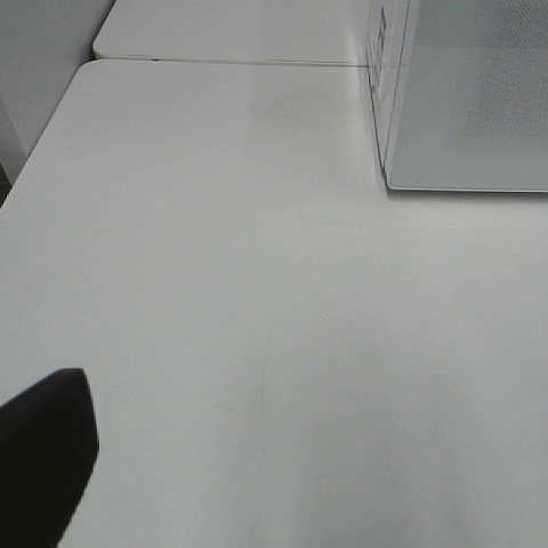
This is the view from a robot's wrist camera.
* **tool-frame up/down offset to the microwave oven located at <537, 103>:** Up: 20 millimeters.
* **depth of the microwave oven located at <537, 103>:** 461 millimeters.
